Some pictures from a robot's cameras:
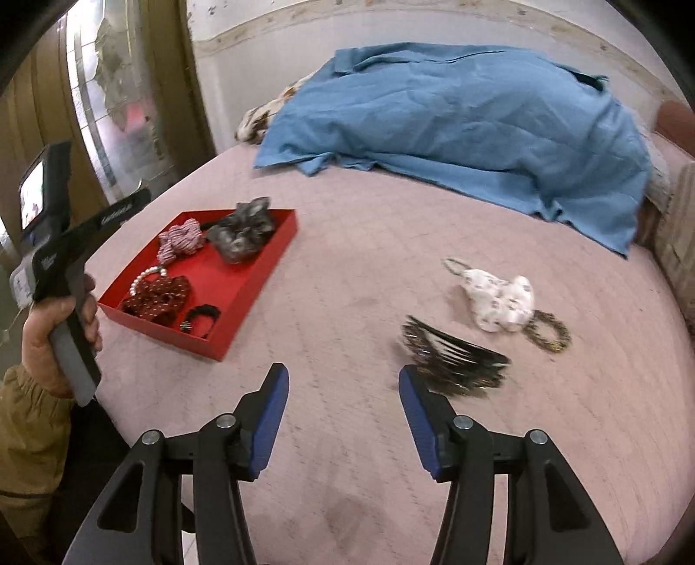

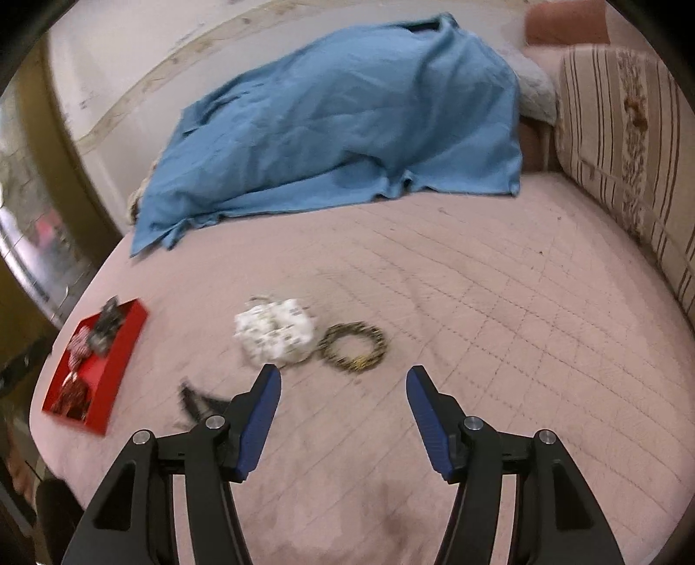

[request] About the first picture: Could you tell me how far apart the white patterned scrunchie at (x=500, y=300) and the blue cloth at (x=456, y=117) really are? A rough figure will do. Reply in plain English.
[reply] It comes to 0.42 m.
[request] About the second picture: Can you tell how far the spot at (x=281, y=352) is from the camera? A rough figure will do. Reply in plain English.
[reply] That's 0.23 m.
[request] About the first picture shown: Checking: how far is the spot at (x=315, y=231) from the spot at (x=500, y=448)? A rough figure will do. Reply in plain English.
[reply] Somewhere around 0.36 m.
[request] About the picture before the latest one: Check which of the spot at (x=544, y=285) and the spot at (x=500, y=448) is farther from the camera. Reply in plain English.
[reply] The spot at (x=544, y=285) is farther.
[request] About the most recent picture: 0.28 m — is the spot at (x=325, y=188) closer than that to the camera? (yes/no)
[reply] no
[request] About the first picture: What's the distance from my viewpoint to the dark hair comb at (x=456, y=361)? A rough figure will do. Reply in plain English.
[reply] 0.20 m, roughly.
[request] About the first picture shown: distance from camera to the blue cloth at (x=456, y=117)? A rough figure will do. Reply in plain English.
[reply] The depth is 0.41 m.
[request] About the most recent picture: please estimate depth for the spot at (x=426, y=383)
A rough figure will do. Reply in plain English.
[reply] 0.10 m from the camera.
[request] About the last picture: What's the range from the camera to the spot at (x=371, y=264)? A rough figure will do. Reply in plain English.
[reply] The camera is 0.33 m from the spot at (x=371, y=264).
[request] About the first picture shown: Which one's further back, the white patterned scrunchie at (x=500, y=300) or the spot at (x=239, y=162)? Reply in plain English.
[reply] The spot at (x=239, y=162) is the more distant one.
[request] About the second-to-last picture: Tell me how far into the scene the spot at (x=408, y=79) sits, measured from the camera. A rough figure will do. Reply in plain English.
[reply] Around 0.48 m.
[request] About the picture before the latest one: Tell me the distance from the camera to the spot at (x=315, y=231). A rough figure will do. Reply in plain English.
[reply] Roughly 0.38 m from the viewpoint.
